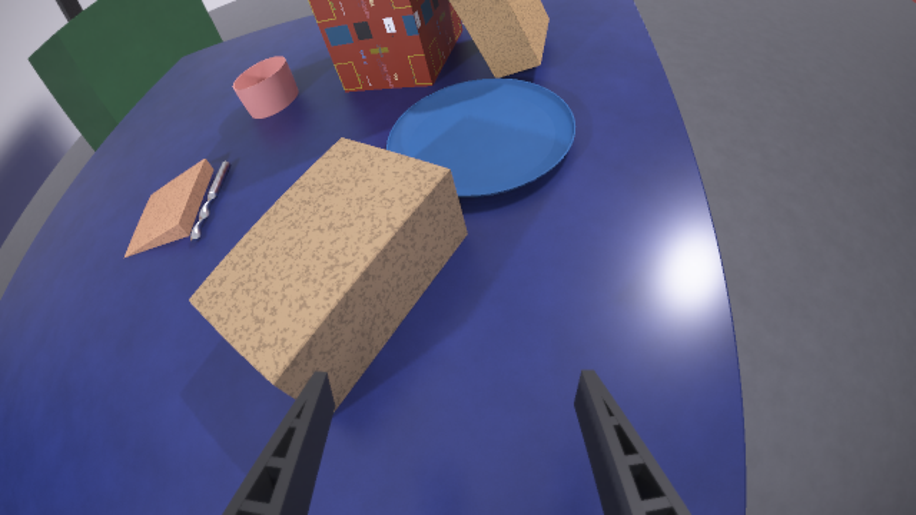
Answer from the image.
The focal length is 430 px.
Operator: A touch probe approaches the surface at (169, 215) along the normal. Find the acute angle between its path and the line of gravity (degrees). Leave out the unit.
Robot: 10
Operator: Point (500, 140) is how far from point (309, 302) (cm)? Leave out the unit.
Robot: 19.5
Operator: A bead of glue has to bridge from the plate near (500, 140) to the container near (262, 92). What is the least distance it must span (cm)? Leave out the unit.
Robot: 16.6
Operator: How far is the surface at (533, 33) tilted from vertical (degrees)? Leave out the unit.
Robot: 19
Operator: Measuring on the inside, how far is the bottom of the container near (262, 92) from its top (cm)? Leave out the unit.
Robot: 3.5
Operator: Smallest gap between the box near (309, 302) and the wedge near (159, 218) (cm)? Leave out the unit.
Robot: 14.3
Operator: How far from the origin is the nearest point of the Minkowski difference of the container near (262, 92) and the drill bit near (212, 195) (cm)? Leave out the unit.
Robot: 7.8
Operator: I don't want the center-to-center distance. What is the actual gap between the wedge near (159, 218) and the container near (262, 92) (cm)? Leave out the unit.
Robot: 8.0
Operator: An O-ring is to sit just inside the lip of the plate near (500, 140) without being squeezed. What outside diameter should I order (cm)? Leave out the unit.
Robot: 14.4
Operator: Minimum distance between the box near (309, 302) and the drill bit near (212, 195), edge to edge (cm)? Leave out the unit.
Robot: 12.0
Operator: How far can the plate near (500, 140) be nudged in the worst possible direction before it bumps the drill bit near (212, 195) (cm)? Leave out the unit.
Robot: 17.1
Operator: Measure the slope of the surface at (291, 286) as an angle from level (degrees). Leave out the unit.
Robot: 0
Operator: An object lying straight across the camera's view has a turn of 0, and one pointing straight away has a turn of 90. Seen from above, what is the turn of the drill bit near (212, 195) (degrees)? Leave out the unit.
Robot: 88
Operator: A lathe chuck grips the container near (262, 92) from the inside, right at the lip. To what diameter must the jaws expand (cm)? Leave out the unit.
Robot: 6.4
